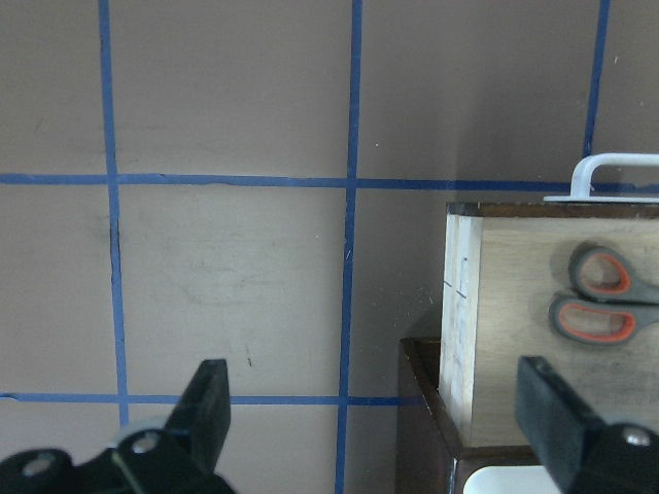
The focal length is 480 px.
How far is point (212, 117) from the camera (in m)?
0.47
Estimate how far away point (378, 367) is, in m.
0.52
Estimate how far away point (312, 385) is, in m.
0.52
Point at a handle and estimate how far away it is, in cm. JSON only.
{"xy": [582, 175], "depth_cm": 34.0}
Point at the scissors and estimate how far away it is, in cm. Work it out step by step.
Pixel: (623, 304)
Endpoints: (591, 343), (627, 262)
Apparent size = sqrt((627 - 591)^2 + (343 - 262)^2) = 89 px
True size: about 7.0 cm
Depth = focal length * true size / apparent size = 480 * 7.0 / 89 = 37.8 cm
